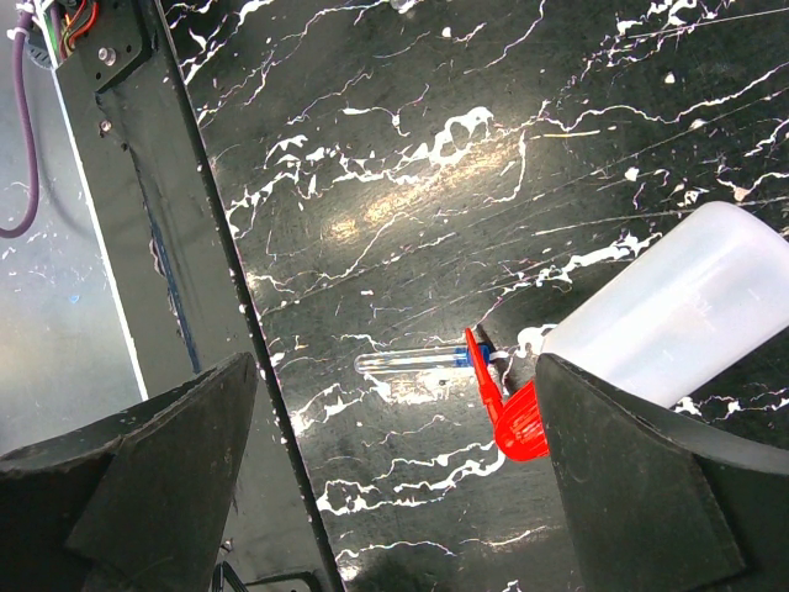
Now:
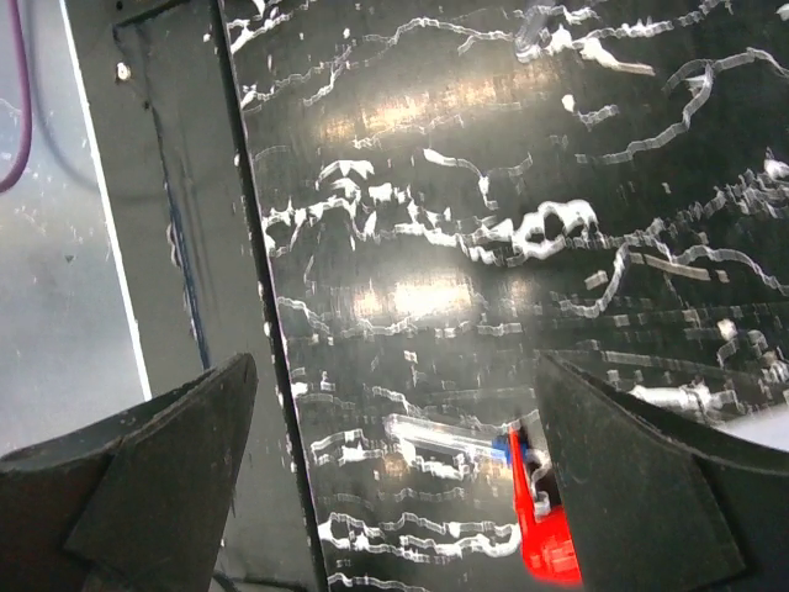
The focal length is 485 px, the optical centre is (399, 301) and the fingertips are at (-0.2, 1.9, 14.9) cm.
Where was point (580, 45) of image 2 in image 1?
out of view
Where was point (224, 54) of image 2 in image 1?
[181, 88]
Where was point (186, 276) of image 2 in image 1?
[170, 283]
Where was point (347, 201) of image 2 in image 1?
[290, 173]
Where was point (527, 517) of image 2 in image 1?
[495, 405]
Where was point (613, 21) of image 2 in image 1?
out of view
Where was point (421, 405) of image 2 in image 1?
[386, 340]
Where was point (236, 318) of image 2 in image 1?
[215, 310]
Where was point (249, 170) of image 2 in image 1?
[210, 174]
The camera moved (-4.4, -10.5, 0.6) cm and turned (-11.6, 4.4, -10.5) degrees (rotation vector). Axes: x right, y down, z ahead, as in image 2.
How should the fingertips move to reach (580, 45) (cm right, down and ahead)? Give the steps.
Same point in image 1: out of view, so can't triangulate
Estimated depth ~ 23.7 cm
Right of the camera ~ 9.0 cm
Down from the camera ~ -12.7 cm
From the fingertips = (right, down, depth) - fingertips = (9.0, -12.7, 23.7) - (-0.2, 1.9, 14.9) = (9.2, -14.6, 8.8) cm
Between the fingers? no
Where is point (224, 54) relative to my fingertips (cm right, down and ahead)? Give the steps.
Same point in image 1: (181, 88)
Lens distortion: small
Corrected for the turn = (181, 88) rotated by (11.6, -4.4, 10.5) degrees = (162, -103)
Parallax in y = -103 - 54 = -157 px
Pixels from centre = -103 - 301 = -404 px
Depth = (focal length * move down - pixels from centre * move ahead) / parallax = (485 * (-10.5) - (-404) * 0.6) / (-157) = (-5092.5 - (-242.4)) / (-157) = -4850.1 / (-157) = 30.9 cm
Right of the camera ~ -11.3 cm
Down from the camera ~ -15.9 cm
From the fingertips = (right, down, depth) - fingertips = (-11.3, -15.9, 30.9) - (-0.2, 1.9, 14.9) = (-11.1, -17.8, 16.0) cm
Between the fingers? no
